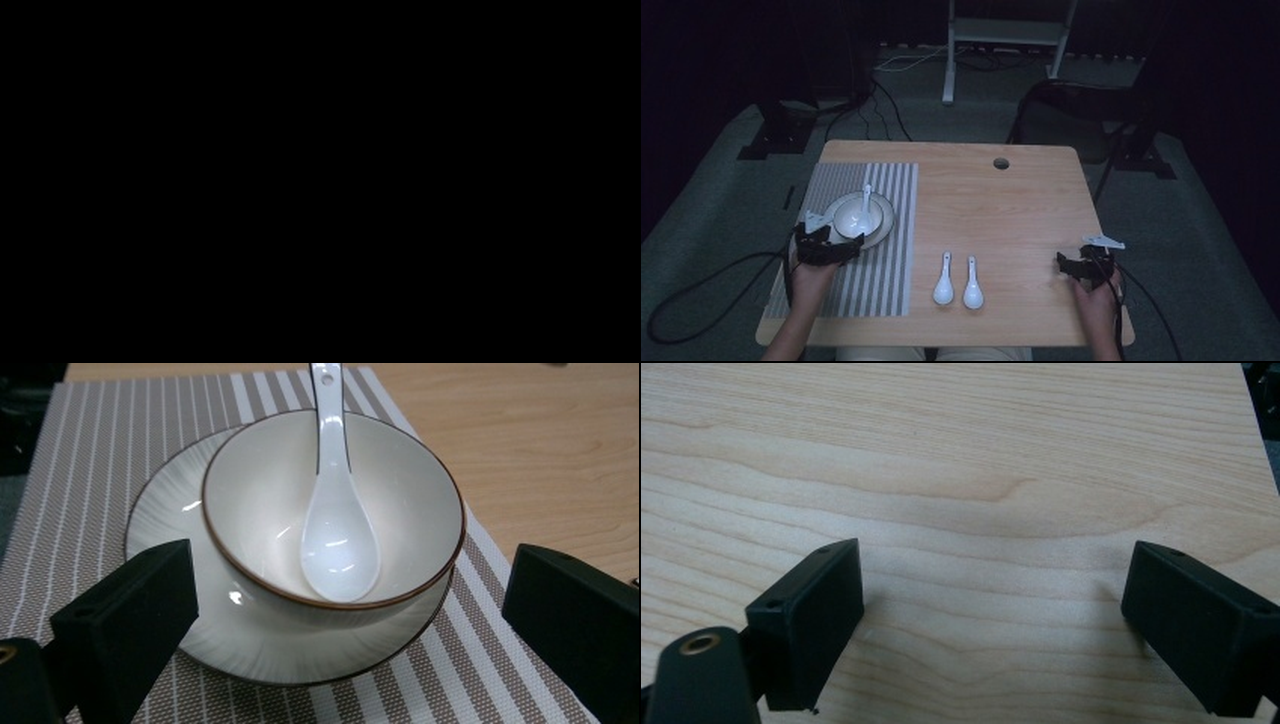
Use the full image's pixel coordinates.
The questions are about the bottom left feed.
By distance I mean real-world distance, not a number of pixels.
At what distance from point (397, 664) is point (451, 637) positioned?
37 mm

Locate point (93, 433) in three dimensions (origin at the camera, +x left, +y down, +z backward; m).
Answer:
(0.182, -0.089, -0.261)

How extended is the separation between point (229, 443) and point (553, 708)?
0.697 ft

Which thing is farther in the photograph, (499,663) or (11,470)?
(11,470)

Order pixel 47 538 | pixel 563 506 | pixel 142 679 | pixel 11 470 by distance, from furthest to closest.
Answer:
pixel 11 470
pixel 563 506
pixel 47 538
pixel 142 679

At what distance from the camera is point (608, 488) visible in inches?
10.93

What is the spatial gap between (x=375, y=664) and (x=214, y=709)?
8.0 cm

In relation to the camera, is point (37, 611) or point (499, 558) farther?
point (499, 558)

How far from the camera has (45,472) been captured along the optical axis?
233 millimetres

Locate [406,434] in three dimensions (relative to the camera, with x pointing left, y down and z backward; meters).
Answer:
(-0.045, -0.057, -0.170)

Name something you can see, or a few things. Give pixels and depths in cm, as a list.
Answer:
- bowl [256, 498]: 17.4 cm

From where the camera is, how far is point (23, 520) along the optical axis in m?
0.207

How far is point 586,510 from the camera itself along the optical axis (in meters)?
0.259

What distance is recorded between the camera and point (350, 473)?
17.5 centimetres

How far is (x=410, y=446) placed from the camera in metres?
0.169

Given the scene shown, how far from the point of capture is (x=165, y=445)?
0.259m

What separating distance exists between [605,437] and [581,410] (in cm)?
4.6

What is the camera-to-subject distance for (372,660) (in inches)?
5.69
